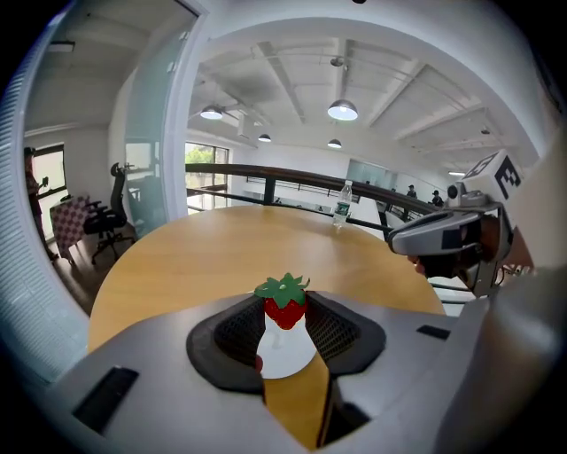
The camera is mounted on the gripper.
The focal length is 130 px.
(1) Compared with the surface at (331, 124), is the small red strawberry at (285, 304) farther from the camera? True or false?
Solution: false
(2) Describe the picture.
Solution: A gripper holds a red strawberry-shaped object with a green top over a rounded wooden table, with a bottle, a railing and hanging lamps beyond.
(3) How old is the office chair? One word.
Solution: Unknown
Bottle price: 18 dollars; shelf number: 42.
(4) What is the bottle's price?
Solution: The bottle's price is 18 dollars.
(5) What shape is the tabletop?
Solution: The tabletop is rounded.
